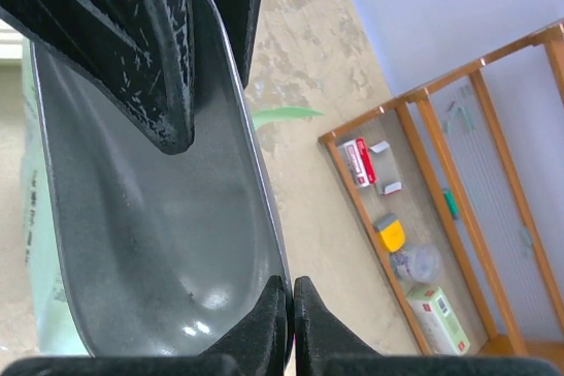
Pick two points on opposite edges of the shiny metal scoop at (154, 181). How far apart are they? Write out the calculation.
True size: about 7.1 cm
Edge pixels: (54, 209), (258, 154)
Apparent size = sqrt((258 - 54)^2 + (209 - 154)^2) = 211 px
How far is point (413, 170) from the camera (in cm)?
68.5
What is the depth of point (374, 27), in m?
0.659
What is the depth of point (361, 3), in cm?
65.4
